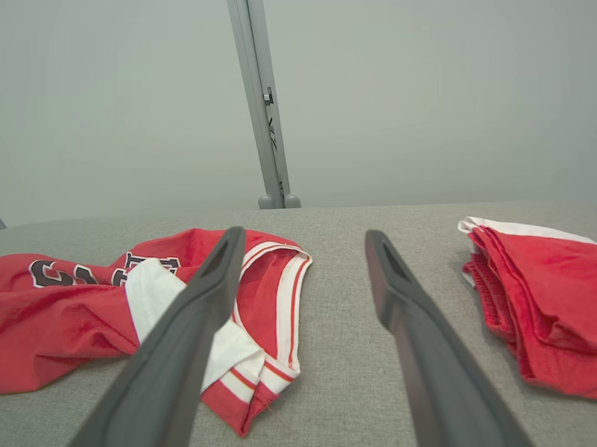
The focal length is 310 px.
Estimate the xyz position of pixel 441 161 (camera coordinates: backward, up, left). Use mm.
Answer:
(-647, 137, -312)

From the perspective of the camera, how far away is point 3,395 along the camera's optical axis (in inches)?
9.71

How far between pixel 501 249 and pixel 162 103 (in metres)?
0.716

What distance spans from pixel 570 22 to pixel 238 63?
1.988ft

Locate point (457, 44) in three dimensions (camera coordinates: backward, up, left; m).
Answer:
(-0.526, 0.327, -0.287)

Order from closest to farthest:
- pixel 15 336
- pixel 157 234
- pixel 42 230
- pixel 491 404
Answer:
pixel 491 404 < pixel 15 336 < pixel 157 234 < pixel 42 230

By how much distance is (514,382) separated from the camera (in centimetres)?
20.3

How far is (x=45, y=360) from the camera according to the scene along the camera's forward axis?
0.239 meters

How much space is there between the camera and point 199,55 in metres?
0.619

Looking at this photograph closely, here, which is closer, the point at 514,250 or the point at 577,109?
the point at 514,250

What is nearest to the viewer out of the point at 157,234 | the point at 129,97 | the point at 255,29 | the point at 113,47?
the point at 157,234

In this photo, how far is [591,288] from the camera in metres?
0.229

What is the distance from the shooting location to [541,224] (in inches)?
14.07

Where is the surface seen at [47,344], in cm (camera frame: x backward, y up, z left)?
(-23.6, -9.4, 19.6)

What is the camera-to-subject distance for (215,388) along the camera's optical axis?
21.1 cm

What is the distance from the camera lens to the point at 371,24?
1.756 ft

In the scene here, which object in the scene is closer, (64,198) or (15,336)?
(15,336)

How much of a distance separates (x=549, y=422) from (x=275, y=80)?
0.645 metres

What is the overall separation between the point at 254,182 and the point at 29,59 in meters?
0.586

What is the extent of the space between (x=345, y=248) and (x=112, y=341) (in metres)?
0.239

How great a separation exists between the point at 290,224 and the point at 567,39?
58.4cm

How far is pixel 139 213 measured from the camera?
34.64 inches

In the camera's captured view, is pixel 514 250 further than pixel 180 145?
No
